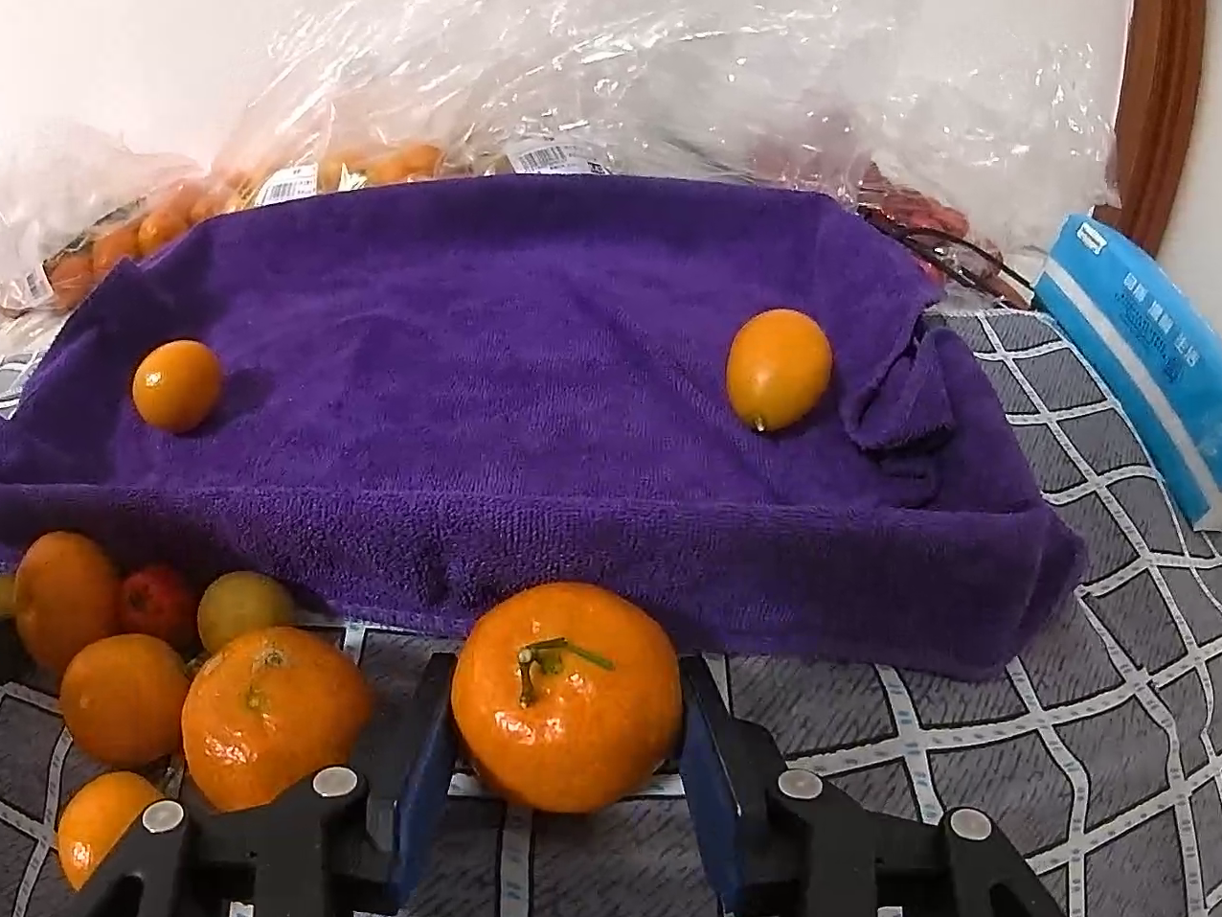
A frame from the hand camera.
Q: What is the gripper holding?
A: An orange citrus fruit with a green stem.
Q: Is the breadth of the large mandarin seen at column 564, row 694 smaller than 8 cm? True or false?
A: true
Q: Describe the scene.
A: A gripper is in front of a purple towel spread over a grey cloth with white grid lines. Several orange fruits lie around, with two on the towel and a group at the lower left. Clear plastic bags, some with orange fruit inside, are at the back, and a blue packet is on the right.
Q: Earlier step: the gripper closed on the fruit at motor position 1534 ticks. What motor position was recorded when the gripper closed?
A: The recorded motor position was 1534 ticks.
